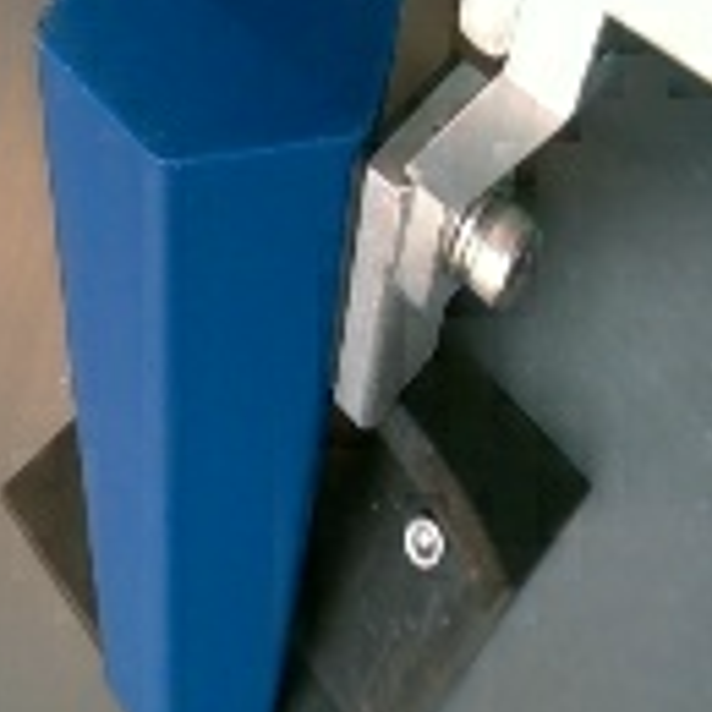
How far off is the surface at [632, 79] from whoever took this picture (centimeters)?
That's 20.4 centimeters.
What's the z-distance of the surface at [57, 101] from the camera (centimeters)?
Close to 11.1 centimeters.
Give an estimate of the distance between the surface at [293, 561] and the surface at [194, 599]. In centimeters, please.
The distance is about 2.0 centimeters.
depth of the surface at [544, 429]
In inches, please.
That's 8.5 inches.
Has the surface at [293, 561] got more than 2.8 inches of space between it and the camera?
yes
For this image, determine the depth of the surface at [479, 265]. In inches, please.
Its depth is about 4.2 inches.
